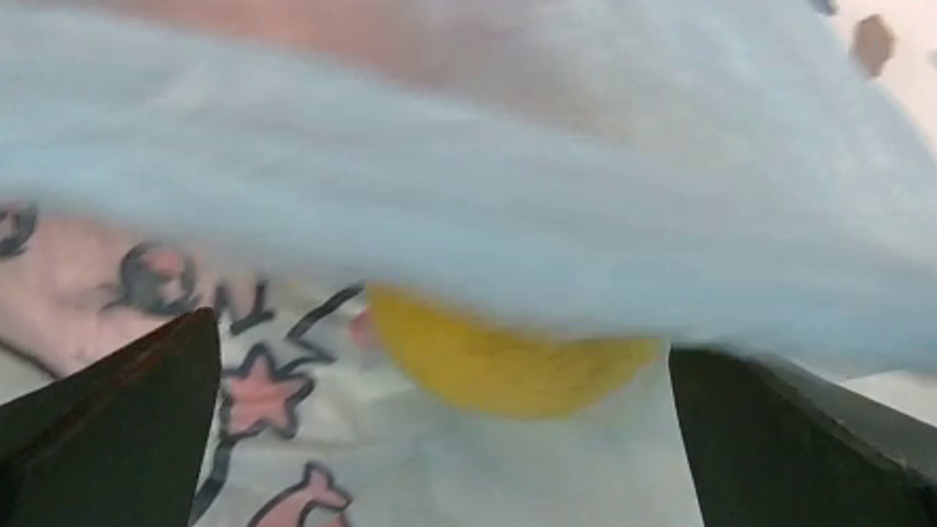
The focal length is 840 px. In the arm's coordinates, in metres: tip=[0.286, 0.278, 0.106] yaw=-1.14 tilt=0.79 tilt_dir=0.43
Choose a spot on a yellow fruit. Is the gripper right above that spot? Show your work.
Yellow fruit: at (508, 358)
Spot straight below the gripper: (443, 315)
Error right in the picture ≈ 0.013 m
Error up in the picture ≈ -0.008 m
Picture right, in the arm's axes = (cos(yaw), sin(yaw)) = (cos(-1.14), sin(-1.14)) = (0.418, -0.909)
Picture up, in the arm's axes = (-sin(yaw), cos(yaw)) = (0.909, 0.418)
Move = error right × picture right + error up × picture up = 0.013 × (0.418, -0.909) + (-0.008) × (0.909, 0.418) = (-0.002, -0.015) m
Goal = tip + move = (0.286, 0.278) + (-0.002, -0.015) = (0.284, 0.263) m
Distance to move = √((-0.002)² + (-0.015)²) = 0.015 m
Lined up (within 0.02 m)? 0.015 < 0.02, so yes
